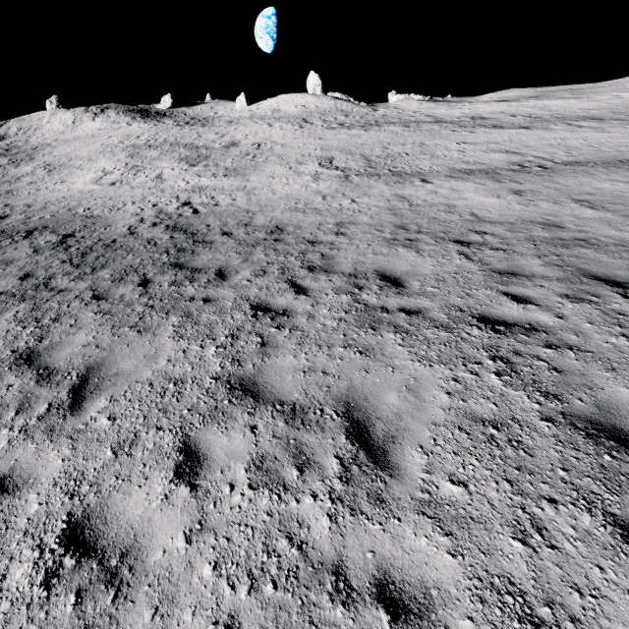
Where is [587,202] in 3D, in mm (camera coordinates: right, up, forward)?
(9011, 3685, 10391)

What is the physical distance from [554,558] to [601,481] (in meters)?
0.95

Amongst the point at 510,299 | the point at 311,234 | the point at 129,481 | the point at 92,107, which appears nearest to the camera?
the point at 129,481

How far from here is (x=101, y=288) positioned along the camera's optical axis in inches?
305

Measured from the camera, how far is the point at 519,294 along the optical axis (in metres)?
5.77

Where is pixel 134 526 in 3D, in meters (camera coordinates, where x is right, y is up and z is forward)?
(-1.67, -1.96, 2.91)

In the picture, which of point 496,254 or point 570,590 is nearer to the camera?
point 570,590

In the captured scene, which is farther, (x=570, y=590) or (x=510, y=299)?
(x=510, y=299)

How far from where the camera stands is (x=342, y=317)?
5652 mm

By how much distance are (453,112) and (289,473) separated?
42.2 m

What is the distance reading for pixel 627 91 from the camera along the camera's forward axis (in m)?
33.5

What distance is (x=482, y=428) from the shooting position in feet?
11.2

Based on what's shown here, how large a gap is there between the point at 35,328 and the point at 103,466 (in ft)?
14.6

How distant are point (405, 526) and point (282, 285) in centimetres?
524

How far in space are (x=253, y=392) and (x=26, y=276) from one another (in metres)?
9.01

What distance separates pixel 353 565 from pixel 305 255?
7189mm

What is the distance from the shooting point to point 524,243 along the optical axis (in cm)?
803

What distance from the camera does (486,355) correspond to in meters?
4.41

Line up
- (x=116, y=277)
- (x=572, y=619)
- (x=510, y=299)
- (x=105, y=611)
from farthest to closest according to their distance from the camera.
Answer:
(x=116, y=277) → (x=510, y=299) → (x=105, y=611) → (x=572, y=619)

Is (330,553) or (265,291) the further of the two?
(265,291)

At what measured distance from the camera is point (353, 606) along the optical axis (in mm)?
2283

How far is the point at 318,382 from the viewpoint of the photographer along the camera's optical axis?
4273 millimetres

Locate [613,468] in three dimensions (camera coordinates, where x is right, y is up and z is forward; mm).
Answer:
(2769, -1423, 2910)
